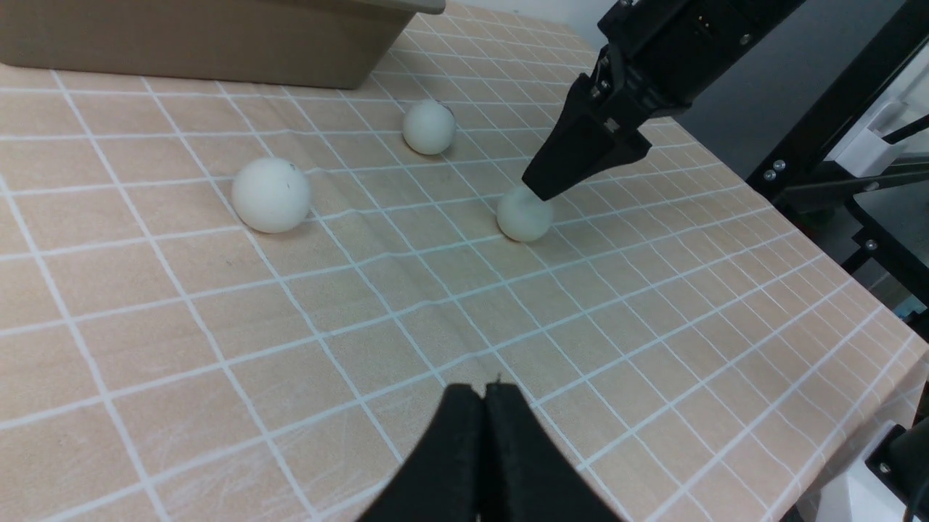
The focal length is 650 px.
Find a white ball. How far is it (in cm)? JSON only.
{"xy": [272, 183], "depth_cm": 32.5}
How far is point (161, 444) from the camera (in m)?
0.24
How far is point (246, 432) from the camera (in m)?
0.26
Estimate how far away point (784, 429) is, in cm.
44.5
